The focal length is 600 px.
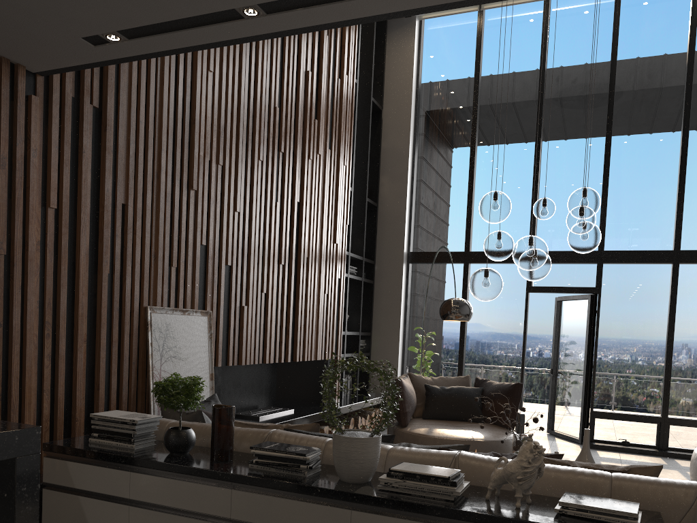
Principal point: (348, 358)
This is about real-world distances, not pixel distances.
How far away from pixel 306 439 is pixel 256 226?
283 cm

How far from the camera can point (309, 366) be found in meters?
6.88

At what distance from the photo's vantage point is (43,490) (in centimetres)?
309

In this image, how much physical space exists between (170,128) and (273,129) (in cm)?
149

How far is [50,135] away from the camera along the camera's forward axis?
328 cm

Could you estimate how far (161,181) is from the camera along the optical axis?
4.11 m

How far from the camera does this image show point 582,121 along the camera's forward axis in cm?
773

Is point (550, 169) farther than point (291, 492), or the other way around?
point (550, 169)

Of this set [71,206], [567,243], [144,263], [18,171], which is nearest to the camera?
[18,171]

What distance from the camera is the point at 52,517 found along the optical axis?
10.1 feet

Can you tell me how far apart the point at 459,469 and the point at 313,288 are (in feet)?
13.8

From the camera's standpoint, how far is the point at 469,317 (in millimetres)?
5626

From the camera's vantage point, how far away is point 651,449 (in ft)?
24.3

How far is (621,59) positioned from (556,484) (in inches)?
280

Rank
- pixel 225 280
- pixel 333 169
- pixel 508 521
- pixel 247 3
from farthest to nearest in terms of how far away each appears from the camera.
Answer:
pixel 333 169 > pixel 225 280 > pixel 247 3 > pixel 508 521

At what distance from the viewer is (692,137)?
286 inches

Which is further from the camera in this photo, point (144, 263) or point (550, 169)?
point (550, 169)

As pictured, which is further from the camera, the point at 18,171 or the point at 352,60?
the point at 352,60

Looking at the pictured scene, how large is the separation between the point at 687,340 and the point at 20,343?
23.7 feet

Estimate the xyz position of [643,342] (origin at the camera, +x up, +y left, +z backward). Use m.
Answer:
(0.21, -3.73, -7.52)

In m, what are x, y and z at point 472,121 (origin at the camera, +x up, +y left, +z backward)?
(3.25, -1.69, -8.17)

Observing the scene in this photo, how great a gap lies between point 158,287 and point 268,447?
1.91 m

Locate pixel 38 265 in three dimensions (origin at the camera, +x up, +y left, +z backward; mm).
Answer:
(512, 1703, -3273)
